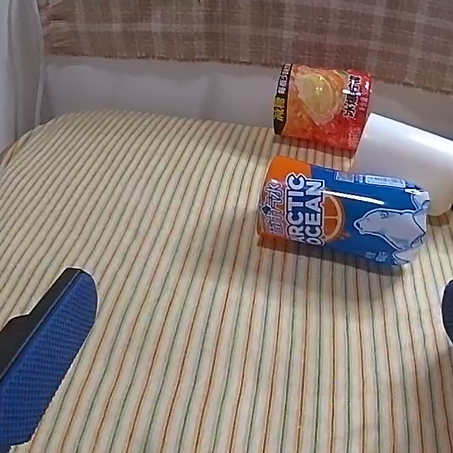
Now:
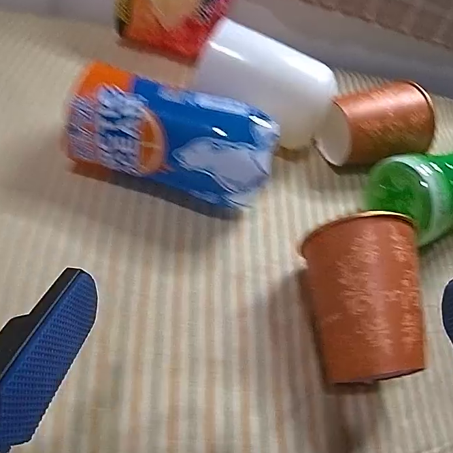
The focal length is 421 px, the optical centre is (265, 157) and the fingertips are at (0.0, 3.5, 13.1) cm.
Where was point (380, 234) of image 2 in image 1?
out of view
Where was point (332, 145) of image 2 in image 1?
out of view
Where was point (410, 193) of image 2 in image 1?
out of view
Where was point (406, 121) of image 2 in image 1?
out of view
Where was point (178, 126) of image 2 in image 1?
[352, 201]
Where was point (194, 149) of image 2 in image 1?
[368, 217]
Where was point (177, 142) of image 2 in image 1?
[353, 213]
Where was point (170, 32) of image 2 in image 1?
[322, 128]
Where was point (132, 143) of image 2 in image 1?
[316, 216]
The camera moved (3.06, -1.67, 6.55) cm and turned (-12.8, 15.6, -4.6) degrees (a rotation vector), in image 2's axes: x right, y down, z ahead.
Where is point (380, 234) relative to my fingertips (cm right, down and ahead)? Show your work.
In image 1: out of view, so can't triangulate
Depth by eye ≈ 21.2 cm
Right of the camera ≈ 6.0 cm
Down from the camera ≈ 4.0 cm
From the fingertips = (right, down, depth) - fingertips = (6.0, 4.0, 21.2) - (0.0, 3.5, 13.1) = (6.0, 0.5, 8.1) cm
Between the fingers? no
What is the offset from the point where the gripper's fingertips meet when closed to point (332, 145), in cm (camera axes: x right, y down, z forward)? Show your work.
In image 1: out of view, so can't triangulate
Depth by eye ≈ 33.0 cm
Right of the camera = (x - centre x) × depth / focal length = (332 - 265) × 33.0 / 421 = 5.3 cm
Down from the camera = (y - centre y) × depth / focal length = (145 - 157) × 33.0 / 421 = -0.9 cm
From the fingertips = (right, down, depth) - fingertips = (5.3, -0.9, 33.0) - (0.0, 3.5, 13.1) = (5.3, -4.4, 19.9) cm
Between the fingers? no
